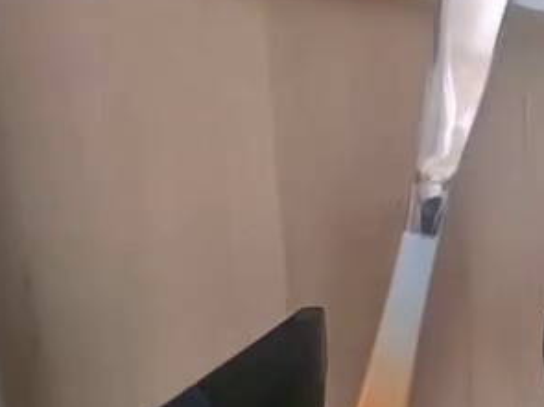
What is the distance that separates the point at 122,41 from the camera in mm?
176

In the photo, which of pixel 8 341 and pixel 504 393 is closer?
pixel 504 393

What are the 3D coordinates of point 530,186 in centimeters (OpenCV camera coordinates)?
(6.9, -0.5, 15.1)

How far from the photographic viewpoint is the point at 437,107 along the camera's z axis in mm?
153

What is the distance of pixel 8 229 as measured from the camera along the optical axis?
7.13 inches

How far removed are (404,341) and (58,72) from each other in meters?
0.12

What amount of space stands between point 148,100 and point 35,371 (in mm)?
82

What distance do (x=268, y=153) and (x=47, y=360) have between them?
8.5cm

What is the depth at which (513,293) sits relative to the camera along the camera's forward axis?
15.0cm

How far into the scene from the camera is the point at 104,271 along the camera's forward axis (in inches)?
6.87

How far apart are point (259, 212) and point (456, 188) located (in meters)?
0.05

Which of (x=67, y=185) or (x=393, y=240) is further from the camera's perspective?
(x=67, y=185)

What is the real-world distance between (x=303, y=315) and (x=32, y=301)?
10.4 centimetres

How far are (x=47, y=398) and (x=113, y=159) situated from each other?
0.229ft

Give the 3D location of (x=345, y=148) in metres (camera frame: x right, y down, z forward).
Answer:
(0.021, -0.015, 0.162)

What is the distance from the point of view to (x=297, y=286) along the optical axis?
0.16m

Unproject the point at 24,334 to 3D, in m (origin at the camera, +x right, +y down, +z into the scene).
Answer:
(-0.068, 0.037, 0.178)

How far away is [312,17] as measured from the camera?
0.543 ft

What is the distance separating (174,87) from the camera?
0.17m

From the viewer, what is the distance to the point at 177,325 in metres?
0.17
